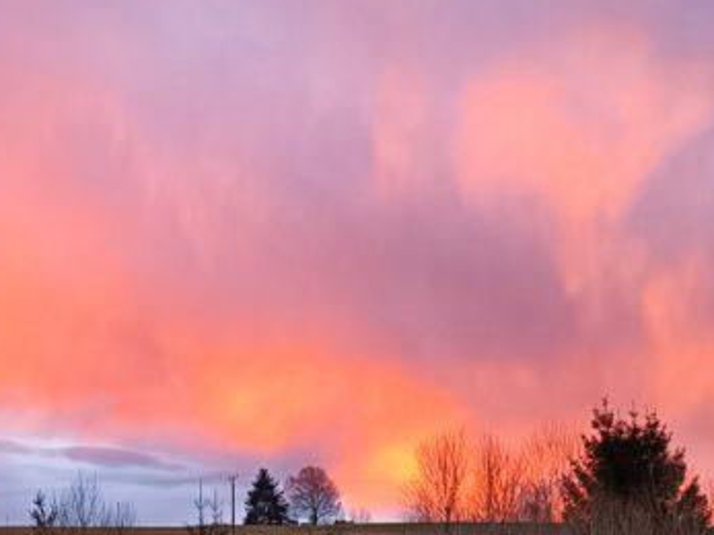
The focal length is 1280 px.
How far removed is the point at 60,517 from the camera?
126ft

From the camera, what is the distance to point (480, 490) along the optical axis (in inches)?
1420

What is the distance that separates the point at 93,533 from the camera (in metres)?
38.3

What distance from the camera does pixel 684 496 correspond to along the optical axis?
135 feet

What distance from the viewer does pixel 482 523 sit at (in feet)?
113

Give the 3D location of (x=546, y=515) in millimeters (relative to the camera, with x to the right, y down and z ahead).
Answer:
(5043, 6725, 36252)

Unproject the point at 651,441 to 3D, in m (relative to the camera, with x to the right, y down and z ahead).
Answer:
(9.28, 5.52, 42.88)

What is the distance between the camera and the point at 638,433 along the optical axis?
42.9 meters

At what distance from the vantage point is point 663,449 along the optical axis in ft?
141

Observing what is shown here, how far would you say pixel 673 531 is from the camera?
1427 inches

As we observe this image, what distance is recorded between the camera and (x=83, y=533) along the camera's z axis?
1398 inches
